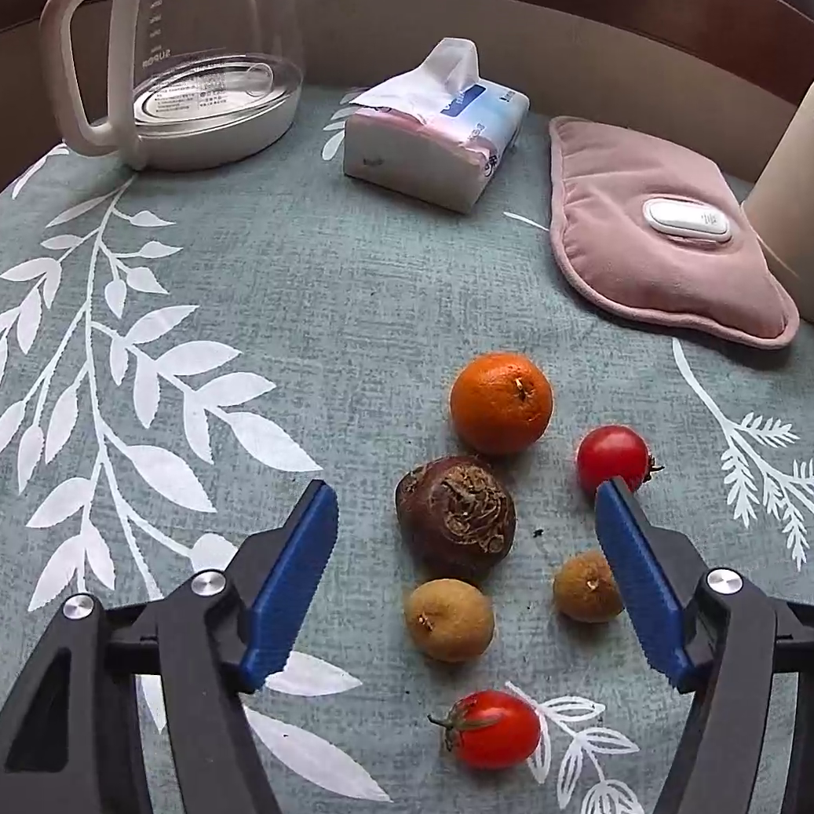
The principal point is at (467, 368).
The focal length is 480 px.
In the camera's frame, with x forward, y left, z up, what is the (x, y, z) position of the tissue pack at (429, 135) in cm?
(26.0, 2.1, 13.2)

